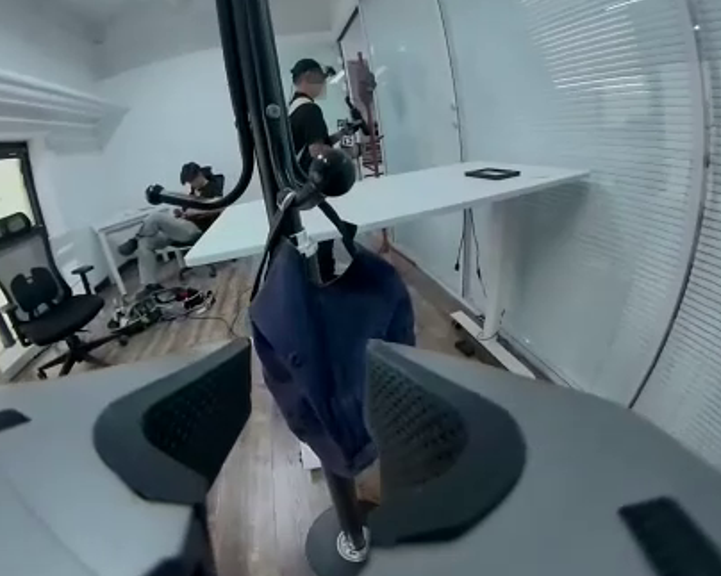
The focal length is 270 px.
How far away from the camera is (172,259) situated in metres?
2.948

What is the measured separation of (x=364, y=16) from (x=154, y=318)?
122.50 inches

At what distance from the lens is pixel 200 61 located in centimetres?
197.0

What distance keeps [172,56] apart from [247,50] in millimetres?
3549

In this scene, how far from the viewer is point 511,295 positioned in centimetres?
134.6

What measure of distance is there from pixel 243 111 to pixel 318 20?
3.444 meters

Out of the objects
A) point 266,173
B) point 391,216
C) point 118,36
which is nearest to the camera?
point 266,173

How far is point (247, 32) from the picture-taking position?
0.132m

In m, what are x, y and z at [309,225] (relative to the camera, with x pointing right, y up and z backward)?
(-0.108, 0.133, -0.563)

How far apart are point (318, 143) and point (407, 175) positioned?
0.692 m

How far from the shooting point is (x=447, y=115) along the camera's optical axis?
1268 mm

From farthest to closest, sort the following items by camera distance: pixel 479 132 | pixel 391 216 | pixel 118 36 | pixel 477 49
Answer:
pixel 118 36, pixel 479 132, pixel 477 49, pixel 391 216

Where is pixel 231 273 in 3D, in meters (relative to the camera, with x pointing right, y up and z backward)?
(-1.358, 0.106, -2.665)

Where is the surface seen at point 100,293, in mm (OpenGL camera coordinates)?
(-2876, -254, -2266)

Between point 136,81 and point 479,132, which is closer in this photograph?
point 479,132

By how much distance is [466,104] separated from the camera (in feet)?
3.646

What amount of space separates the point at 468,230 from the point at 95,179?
3.938 m

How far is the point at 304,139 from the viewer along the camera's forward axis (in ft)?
4.561

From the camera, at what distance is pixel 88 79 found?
1.515 meters

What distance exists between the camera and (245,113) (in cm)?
17.3

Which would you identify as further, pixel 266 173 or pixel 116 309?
pixel 116 309

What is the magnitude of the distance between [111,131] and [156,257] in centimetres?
181.7

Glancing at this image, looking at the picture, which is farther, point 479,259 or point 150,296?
point 150,296
